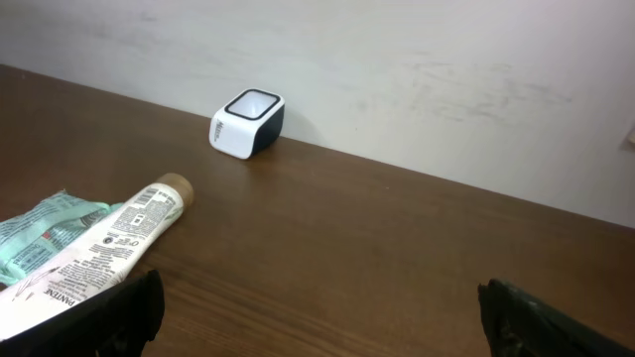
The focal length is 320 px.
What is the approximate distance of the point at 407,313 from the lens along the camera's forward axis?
1.040 ft

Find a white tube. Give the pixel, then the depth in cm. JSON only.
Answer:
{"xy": [99, 252], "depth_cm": 27.8}

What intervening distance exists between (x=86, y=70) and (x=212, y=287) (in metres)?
0.70

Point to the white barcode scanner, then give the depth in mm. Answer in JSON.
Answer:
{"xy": [248, 125], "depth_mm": 528}

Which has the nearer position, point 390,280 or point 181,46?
point 390,280

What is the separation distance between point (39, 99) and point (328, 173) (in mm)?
597

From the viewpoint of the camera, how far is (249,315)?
0.29m

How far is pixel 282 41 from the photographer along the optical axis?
1.929 feet

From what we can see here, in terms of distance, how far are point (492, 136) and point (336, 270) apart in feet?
1.29

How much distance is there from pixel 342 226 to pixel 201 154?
0.906ft

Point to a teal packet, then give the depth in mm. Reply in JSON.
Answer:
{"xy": [45, 233], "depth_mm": 273}

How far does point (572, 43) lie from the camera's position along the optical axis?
0.47 meters

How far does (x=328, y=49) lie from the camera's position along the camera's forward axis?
572mm

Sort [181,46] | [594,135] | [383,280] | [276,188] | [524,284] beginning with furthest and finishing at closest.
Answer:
1. [181,46]
2. [594,135]
3. [276,188]
4. [524,284]
5. [383,280]

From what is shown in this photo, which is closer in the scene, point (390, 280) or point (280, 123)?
point (390, 280)

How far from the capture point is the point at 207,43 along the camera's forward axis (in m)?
0.63

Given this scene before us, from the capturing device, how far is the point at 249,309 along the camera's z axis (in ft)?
0.96

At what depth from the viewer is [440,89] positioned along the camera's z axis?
0.55 m

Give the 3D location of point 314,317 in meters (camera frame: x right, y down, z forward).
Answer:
(-0.001, 0.130, 0.296)

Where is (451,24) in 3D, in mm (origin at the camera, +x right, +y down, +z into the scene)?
(217, -242, 505)
